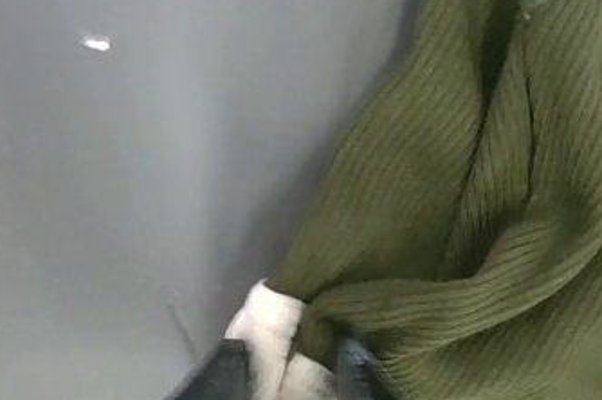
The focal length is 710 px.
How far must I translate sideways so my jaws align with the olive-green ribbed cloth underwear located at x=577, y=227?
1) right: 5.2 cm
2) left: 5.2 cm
1) right: 5.2 cm
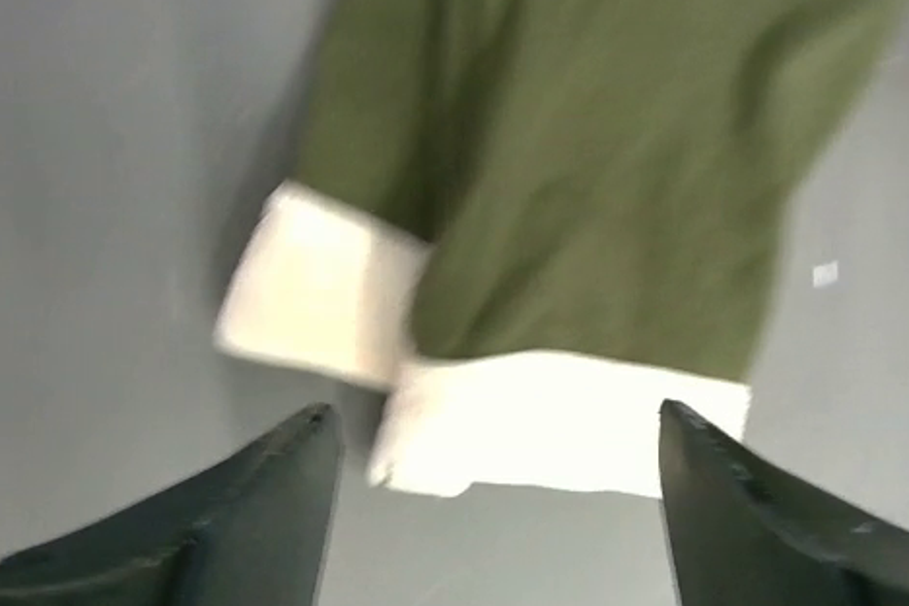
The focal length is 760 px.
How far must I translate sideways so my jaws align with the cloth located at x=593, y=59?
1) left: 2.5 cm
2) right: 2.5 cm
2) right: 2.5 cm
